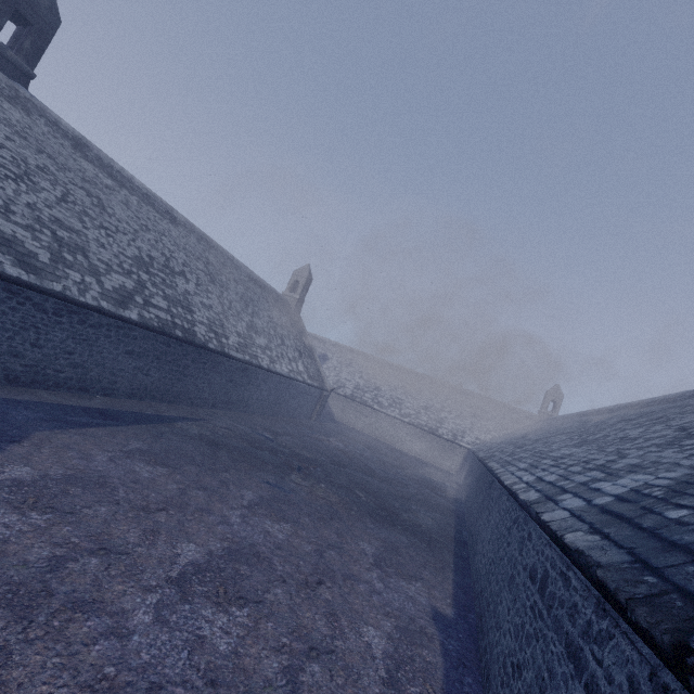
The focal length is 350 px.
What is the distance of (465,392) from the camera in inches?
1631

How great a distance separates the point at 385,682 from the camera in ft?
15.7

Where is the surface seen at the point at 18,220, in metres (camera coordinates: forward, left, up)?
(9.87, 9.33, 3.59)

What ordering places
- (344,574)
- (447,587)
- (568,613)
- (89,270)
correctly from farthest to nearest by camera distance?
(89,270), (447,587), (344,574), (568,613)

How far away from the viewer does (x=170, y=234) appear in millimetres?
17922

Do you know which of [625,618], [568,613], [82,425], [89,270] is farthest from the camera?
[89,270]

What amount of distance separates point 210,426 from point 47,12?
16384mm

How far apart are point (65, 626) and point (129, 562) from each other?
1303 mm

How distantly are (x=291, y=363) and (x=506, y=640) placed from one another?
69.1ft

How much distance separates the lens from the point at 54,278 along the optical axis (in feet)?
32.8

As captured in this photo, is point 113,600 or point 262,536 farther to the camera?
point 262,536

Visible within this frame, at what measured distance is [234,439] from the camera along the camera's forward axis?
13.8 m

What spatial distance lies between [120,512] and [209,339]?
10923 millimetres

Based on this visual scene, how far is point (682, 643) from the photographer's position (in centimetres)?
191

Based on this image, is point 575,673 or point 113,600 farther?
point 113,600

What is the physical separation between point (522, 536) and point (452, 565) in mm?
4739

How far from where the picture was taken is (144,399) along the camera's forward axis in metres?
13.9

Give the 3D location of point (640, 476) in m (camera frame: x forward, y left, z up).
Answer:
(5.24, -4.43, -1.96)

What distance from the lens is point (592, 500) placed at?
4.96 meters

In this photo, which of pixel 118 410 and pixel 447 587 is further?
pixel 118 410

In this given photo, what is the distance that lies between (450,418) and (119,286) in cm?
3302

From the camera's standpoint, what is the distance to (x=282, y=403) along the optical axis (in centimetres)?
2423

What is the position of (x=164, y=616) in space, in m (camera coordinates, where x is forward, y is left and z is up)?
(4.37, 2.30, -3.39)
